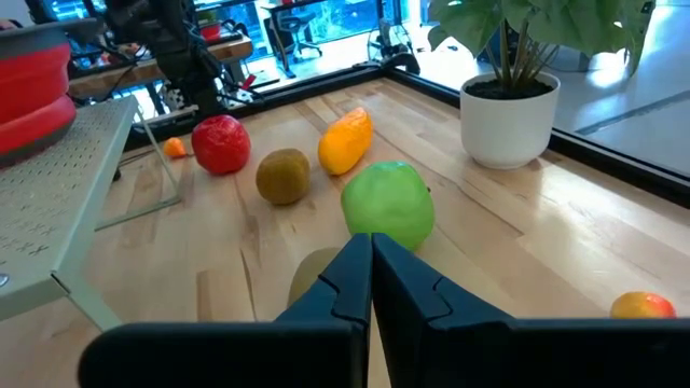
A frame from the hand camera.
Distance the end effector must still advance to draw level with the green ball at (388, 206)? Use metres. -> About 0.147 metres.
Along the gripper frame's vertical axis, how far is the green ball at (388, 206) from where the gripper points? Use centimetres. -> 4.7 centimetres down.
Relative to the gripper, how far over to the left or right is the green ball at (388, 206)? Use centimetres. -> 2.4 centimetres right.
